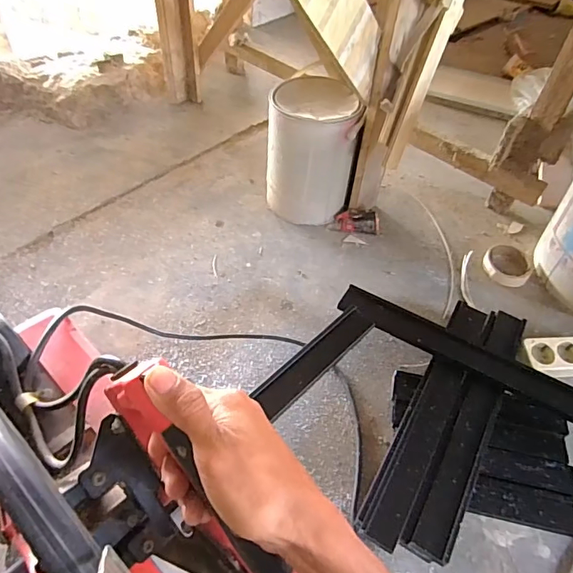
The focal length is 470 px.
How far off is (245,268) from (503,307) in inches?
18.54

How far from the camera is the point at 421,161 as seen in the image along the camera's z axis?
1119 mm

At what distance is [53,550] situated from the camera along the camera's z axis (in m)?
0.26

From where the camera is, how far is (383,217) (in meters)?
0.99

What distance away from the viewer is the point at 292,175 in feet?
2.90

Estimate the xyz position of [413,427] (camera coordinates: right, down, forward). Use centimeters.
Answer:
(17.4, 19.5, 64.8)

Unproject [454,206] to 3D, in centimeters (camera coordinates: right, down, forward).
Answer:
(36.7, -17.5, 103.0)

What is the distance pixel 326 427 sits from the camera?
694mm

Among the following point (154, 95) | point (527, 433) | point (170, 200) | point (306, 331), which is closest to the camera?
point (527, 433)

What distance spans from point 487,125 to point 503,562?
0.99 m

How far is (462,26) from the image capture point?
164.0cm

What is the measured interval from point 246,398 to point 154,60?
1.18m

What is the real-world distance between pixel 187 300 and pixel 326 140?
0.37 metres

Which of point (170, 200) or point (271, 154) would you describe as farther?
point (170, 200)

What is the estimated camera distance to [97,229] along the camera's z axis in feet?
3.02

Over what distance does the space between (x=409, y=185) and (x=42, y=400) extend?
34.53 inches

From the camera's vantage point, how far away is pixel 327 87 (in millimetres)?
879

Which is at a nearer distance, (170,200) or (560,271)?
(560,271)

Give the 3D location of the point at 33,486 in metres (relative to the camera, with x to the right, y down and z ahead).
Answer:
(-0.149, 0.118, 0.277)

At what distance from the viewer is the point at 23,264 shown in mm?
849

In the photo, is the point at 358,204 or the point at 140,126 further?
the point at 140,126

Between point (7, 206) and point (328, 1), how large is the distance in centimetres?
71.7

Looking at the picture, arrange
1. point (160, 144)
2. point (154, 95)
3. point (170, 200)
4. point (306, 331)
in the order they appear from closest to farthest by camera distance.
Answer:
point (306, 331), point (170, 200), point (160, 144), point (154, 95)
